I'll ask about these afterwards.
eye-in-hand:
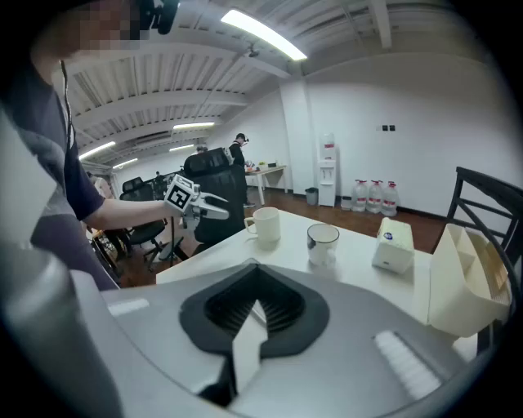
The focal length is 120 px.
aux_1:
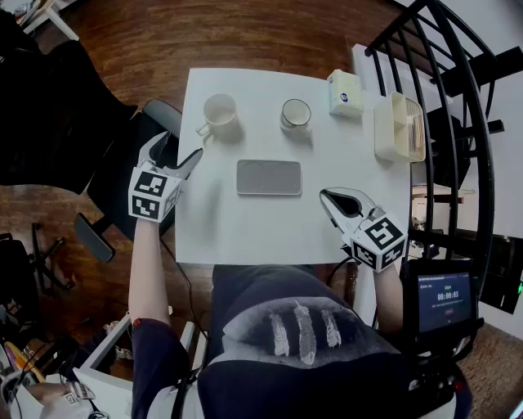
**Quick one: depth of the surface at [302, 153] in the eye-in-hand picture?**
Approximately 2.13 m

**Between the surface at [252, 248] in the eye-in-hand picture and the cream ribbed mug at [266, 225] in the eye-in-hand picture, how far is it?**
Approximately 0.09 m

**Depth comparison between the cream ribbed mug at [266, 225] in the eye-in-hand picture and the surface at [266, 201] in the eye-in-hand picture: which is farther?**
The surface at [266, 201] in the eye-in-hand picture

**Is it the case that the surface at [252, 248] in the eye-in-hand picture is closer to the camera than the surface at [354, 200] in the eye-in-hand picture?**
Yes

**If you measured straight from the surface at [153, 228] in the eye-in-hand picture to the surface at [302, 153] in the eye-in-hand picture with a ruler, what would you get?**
Approximately 2.68 m

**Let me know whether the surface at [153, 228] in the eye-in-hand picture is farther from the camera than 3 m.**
No

